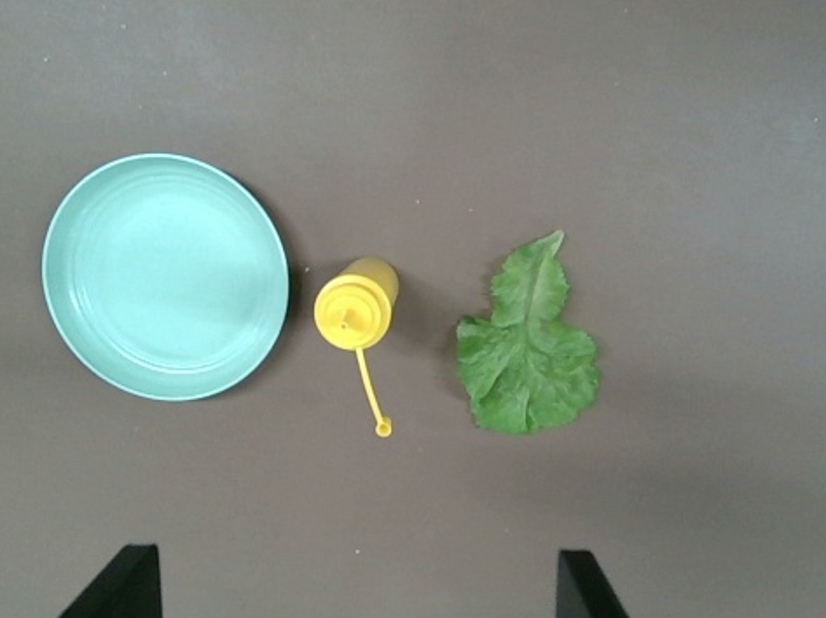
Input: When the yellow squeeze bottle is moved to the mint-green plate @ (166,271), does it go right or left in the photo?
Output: left
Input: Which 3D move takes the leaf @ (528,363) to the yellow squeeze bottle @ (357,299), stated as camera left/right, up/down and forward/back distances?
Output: left by 12.9 cm / up by 4.9 cm / back by 15.0 cm
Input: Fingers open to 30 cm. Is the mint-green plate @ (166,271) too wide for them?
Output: no
